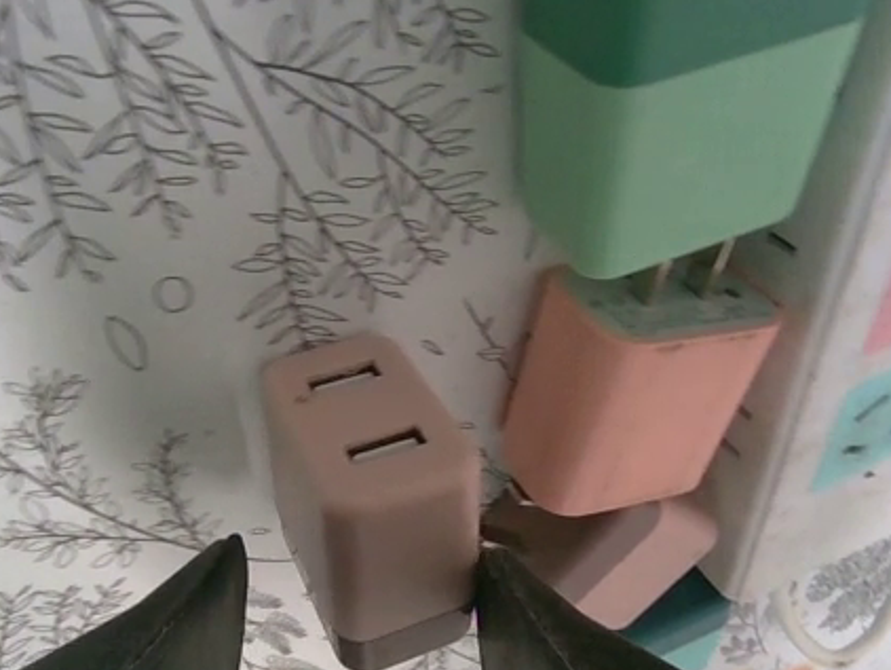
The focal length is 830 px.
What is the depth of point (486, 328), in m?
0.160
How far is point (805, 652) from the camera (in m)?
0.360
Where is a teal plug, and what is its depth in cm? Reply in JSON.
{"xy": [683, 75], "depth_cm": 10.4}
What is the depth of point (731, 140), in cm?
11.5
